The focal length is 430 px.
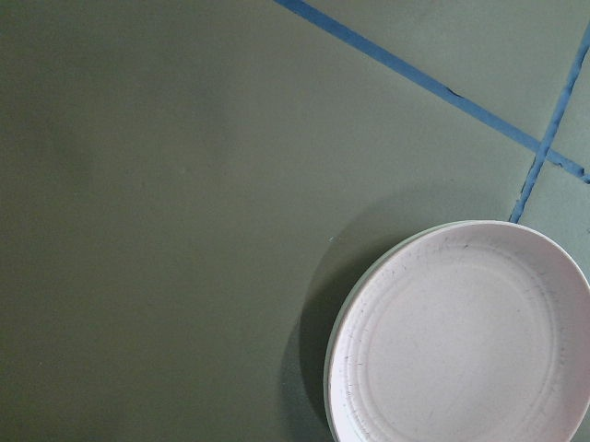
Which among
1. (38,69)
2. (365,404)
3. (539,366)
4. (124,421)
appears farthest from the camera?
(539,366)

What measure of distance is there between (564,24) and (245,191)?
302 millimetres

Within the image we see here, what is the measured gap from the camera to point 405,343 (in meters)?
0.33

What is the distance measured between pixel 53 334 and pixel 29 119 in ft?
0.46

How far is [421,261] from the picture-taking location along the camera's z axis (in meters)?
0.32

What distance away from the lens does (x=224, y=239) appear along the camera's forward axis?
302 millimetres

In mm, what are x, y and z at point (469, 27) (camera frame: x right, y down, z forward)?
(136, -154, 335)

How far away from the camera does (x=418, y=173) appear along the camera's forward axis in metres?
0.33

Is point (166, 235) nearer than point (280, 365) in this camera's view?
Yes

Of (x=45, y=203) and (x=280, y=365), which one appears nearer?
(x=45, y=203)

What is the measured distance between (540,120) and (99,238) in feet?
1.17

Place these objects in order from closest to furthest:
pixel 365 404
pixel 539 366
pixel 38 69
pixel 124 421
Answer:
pixel 38 69 < pixel 124 421 < pixel 365 404 < pixel 539 366

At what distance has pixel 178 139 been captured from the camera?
28.8cm

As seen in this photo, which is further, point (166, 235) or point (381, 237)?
point (381, 237)

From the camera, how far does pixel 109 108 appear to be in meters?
0.28

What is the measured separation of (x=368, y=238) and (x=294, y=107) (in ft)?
0.37

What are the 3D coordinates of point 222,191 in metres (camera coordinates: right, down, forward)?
(-0.051, -0.022, 0.298)

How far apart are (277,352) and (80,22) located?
10.12 inches

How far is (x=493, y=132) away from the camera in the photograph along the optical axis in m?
0.35

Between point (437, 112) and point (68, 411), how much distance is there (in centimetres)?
34.0

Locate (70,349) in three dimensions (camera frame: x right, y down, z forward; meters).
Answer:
(-0.149, 0.083, 0.283)

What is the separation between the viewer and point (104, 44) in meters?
0.27

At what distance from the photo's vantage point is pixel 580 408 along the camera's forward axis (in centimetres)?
34.9
